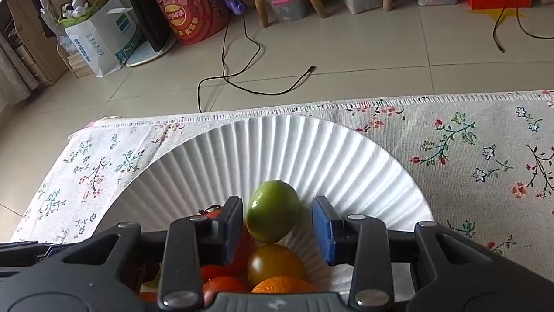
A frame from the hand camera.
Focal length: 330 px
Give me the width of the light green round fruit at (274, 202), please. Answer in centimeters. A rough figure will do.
Roughly 3 cm
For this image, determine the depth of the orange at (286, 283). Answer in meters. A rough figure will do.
Roughly 0.12 m
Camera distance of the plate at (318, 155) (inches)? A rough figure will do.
Roughly 7 in
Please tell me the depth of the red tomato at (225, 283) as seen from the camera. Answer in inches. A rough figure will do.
Roughly 6 in
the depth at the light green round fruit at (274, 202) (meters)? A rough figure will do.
Roughly 0.16 m
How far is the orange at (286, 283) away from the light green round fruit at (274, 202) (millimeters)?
Roughly 46 mm
